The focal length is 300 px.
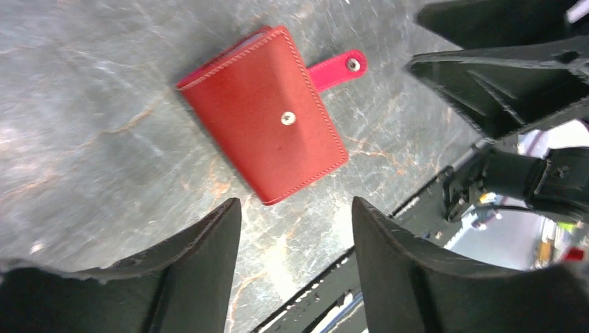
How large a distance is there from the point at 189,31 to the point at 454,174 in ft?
1.191

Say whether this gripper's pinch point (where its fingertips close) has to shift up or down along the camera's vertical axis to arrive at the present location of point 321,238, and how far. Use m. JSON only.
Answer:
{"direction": "down", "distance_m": 0.049}

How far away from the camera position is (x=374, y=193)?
31.8 cm

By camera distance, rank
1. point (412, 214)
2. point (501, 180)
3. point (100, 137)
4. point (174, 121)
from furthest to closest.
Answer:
1. point (501, 180)
2. point (412, 214)
3. point (174, 121)
4. point (100, 137)

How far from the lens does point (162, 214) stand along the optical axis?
0.197 metres

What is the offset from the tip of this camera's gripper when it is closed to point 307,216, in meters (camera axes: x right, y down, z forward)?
(0.009, 0.026, 0.122)

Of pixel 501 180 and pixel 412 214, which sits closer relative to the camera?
pixel 412 214

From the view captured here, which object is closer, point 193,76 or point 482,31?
point 193,76

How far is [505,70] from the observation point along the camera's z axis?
0.172m

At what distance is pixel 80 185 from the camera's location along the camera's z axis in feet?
0.551

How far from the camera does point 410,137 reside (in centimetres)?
33.2

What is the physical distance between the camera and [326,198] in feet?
0.918

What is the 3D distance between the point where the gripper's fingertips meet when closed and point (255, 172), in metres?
0.067

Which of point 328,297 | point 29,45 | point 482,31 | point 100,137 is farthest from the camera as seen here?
point 328,297

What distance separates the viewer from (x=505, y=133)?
0.641ft

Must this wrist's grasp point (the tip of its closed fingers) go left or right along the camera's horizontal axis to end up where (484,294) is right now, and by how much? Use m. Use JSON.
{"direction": "right", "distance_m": 0.030}

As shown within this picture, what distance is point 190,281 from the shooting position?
0.254ft

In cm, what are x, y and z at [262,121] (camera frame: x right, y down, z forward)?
(-2.4, -3.0, 19.3)

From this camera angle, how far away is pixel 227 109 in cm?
18.4

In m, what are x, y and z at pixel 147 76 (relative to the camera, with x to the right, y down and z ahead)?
(-0.089, -0.053, 0.175)

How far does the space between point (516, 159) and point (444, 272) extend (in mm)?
430

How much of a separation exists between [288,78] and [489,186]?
37.5 centimetres

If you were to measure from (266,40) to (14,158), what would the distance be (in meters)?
0.144

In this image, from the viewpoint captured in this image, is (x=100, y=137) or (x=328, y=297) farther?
(x=328, y=297)

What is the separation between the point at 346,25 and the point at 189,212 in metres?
0.193

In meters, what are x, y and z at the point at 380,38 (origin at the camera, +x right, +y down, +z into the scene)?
(0.074, -0.118, 0.274)

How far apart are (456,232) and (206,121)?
40.3 cm
